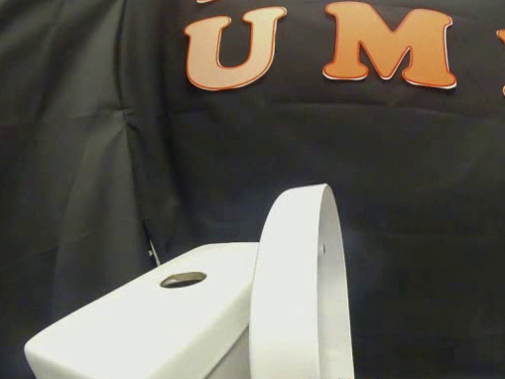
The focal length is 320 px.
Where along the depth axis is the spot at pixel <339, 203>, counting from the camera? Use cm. ~92.2 centimeters
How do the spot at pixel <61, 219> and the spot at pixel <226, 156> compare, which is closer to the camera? the spot at pixel <61, 219>
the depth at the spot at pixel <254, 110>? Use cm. ~97.7 centimeters
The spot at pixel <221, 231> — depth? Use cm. ~105.9 centimeters
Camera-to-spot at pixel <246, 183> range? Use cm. ~100.1 centimeters
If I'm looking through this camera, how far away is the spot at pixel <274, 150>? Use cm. ~96.7 centimeters
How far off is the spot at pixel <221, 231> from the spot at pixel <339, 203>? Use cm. ~39.7 centimeters
